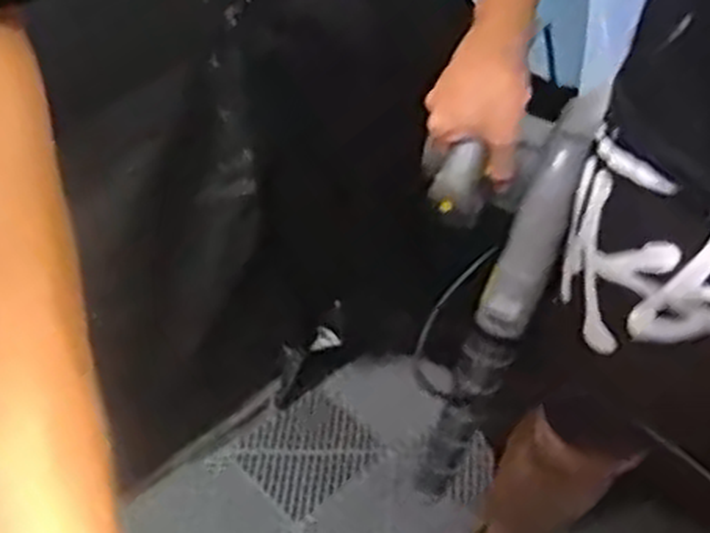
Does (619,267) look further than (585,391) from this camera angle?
No

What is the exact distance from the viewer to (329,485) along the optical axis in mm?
1502

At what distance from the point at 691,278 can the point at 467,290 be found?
271 mm

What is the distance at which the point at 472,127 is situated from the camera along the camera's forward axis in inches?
29.64

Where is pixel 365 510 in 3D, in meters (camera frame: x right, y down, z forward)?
(0.017, 0.370, 1.441)

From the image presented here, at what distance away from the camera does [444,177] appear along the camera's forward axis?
0.79m

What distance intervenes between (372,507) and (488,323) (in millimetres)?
676

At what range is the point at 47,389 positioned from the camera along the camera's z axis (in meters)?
0.32

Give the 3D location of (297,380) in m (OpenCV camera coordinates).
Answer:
(-0.100, 0.197, 1.654)

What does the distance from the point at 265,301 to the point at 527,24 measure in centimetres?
100.7

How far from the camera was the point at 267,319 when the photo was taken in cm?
166.8

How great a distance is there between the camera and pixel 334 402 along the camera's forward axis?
1611mm

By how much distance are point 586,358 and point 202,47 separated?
695 mm

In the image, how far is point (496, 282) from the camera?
84.0 centimetres

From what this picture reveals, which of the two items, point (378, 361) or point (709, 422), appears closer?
point (709, 422)

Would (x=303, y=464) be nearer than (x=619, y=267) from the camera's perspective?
No

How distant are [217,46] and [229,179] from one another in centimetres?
18.8

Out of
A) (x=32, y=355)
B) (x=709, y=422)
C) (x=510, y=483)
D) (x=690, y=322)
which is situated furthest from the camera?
(x=510, y=483)

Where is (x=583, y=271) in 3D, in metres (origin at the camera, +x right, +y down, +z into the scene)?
(0.180, 0.004, 0.741)

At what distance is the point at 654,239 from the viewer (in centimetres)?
65.4

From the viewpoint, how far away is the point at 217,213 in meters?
1.35

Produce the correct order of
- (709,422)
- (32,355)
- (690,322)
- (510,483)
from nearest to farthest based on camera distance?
1. (32,355)
2. (690,322)
3. (709,422)
4. (510,483)

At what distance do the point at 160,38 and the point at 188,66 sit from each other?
0.05 meters
